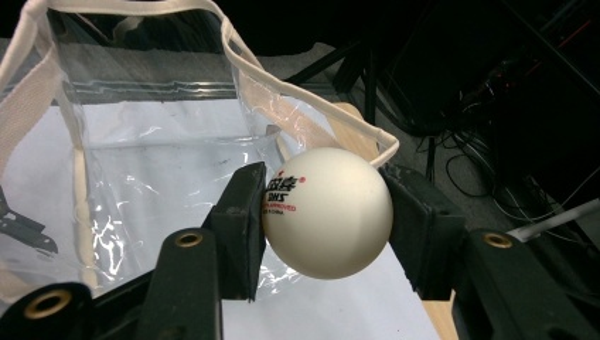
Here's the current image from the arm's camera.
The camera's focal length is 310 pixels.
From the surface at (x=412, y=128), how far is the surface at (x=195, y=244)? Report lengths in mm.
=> roughly 1618 mm
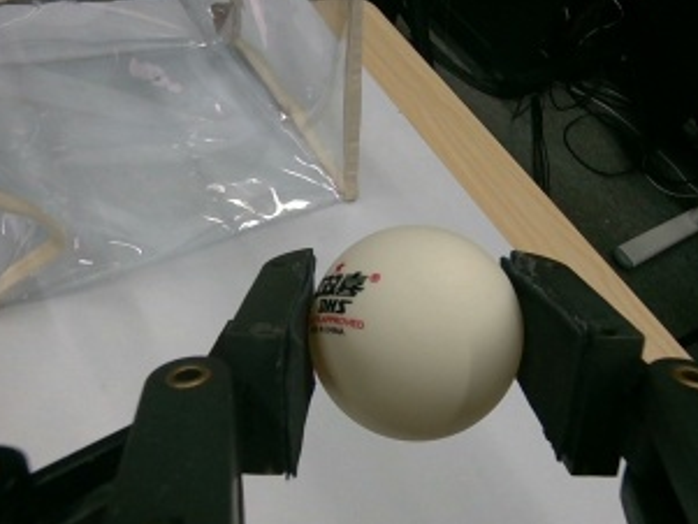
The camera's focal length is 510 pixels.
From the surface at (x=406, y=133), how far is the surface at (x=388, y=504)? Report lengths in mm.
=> roughly 297 mm
